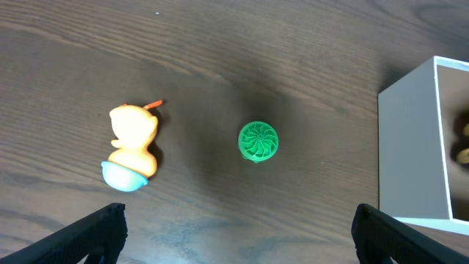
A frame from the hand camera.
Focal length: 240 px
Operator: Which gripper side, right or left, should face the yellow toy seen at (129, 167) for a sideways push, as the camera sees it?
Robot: left
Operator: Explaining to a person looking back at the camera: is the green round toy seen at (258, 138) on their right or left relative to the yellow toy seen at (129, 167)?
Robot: left
